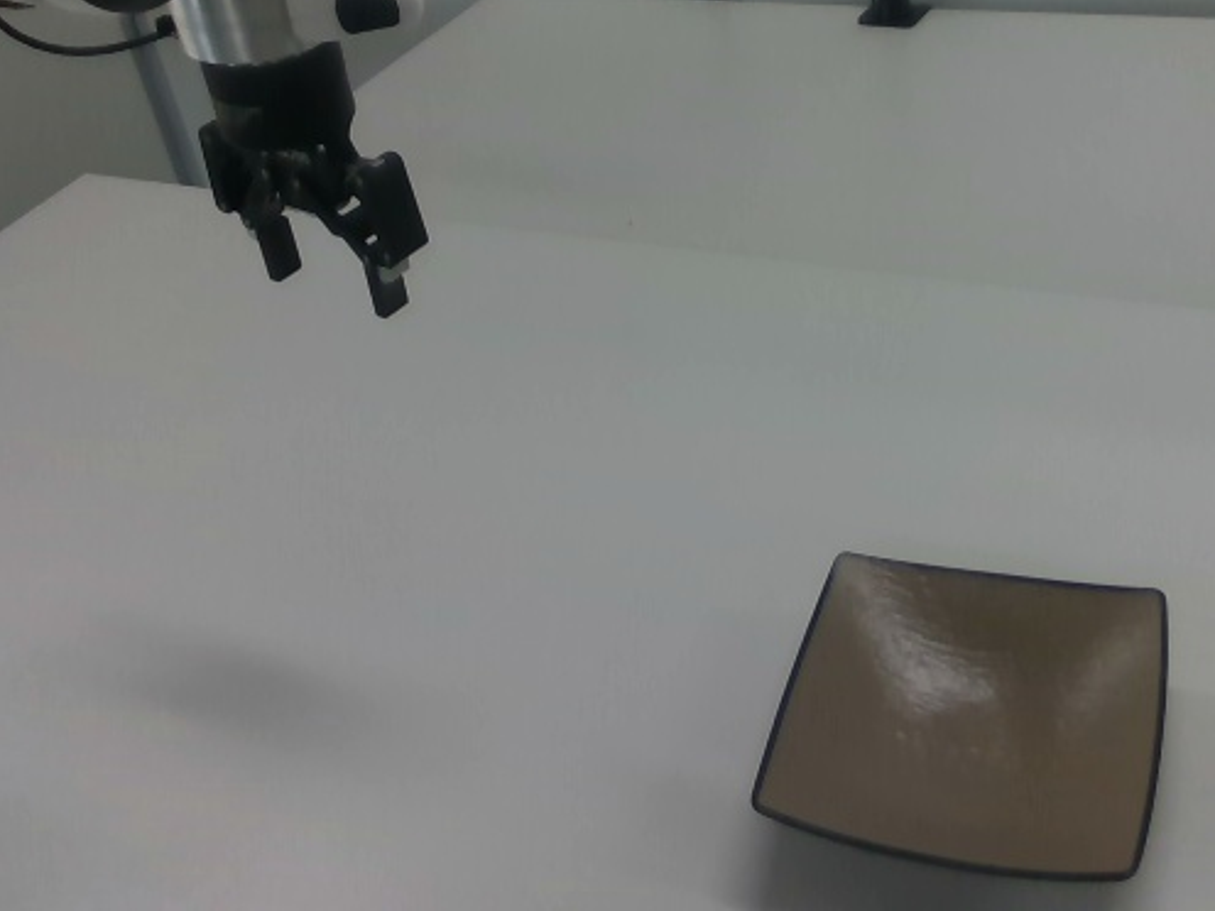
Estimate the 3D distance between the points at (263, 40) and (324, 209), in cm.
10.8
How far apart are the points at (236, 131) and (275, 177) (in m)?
0.049
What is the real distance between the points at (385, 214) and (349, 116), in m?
0.060
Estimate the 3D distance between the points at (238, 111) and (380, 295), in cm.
13.4
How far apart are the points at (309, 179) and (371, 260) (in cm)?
5.7
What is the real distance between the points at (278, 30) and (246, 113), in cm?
5.5
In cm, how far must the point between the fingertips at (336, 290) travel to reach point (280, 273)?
4.4
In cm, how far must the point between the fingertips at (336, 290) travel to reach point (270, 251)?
4.9
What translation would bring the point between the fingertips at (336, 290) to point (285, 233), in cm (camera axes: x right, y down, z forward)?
-3.5, -3.5, 1.2
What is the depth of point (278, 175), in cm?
85.8
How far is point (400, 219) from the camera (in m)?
0.848
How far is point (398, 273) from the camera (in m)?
0.868
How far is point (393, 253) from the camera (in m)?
0.835
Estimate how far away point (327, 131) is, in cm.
82.1
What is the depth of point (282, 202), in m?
0.872
